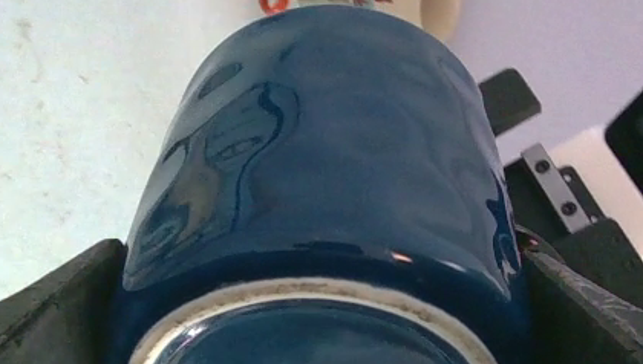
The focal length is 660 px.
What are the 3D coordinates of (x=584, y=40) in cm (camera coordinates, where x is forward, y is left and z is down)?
(85.5, -34.6, -18.6)

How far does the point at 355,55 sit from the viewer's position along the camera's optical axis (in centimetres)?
13.8

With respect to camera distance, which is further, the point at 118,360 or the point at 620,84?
the point at 620,84

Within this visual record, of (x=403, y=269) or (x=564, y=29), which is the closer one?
(x=403, y=269)

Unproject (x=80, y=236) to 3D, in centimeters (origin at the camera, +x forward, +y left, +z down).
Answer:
(49.6, 18.0, 4.1)

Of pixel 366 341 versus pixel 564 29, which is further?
pixel 564 29

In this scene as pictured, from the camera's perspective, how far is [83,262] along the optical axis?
0.127 metres

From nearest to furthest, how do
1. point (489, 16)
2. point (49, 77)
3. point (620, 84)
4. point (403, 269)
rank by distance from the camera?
point (403, 269)
point (49, 77)
point (620, 84)
point (489, 16)

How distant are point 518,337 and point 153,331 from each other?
60 mm

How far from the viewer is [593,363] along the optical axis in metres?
0.101

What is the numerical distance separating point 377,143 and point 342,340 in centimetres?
3.5

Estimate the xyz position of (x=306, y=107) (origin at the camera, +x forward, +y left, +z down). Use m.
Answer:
(0.124, 0.003, -0.014)

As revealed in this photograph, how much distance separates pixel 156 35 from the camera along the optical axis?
51.2cm

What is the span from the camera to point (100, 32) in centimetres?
46.7

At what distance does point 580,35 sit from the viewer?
85.7 cm

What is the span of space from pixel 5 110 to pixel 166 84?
0.137 meters

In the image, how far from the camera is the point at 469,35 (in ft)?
3.083

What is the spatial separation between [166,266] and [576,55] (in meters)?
0.856

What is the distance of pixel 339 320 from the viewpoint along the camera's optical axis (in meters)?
0.105

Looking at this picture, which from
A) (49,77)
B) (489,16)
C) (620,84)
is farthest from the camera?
(489,16)

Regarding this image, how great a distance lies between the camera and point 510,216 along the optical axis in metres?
0.131

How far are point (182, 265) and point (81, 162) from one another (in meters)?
0.409
